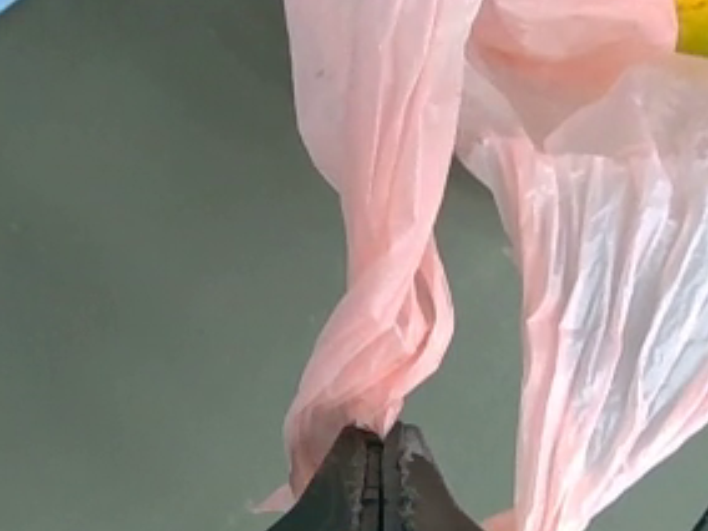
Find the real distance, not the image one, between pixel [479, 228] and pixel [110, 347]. 12.2 centimeters
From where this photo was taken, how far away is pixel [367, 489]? 11.7 centimeters
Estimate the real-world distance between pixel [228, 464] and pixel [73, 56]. 12.5 centimeters
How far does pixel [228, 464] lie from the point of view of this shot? 28.6 centimeters
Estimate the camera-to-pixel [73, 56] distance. 27.8 centimeters
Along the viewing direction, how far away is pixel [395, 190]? 12.7 centimeters
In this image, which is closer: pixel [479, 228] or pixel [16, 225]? pixel [16, 225]
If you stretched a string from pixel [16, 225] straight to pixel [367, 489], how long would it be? 18.4 centimeters
